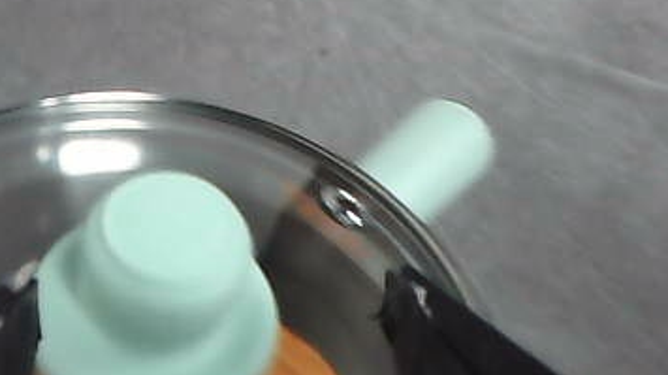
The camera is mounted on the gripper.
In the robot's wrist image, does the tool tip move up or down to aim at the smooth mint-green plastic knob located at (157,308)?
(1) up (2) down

2

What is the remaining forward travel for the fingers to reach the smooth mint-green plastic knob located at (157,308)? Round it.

2 cm.

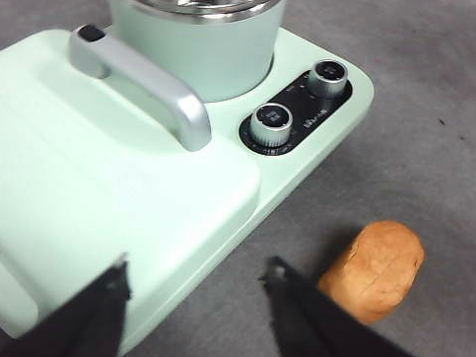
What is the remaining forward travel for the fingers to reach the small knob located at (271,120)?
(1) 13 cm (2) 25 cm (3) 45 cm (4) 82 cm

2

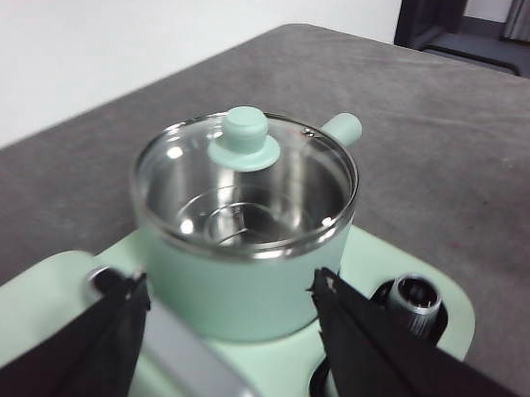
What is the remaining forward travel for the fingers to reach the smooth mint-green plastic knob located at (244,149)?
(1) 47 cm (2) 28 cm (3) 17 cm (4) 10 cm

3

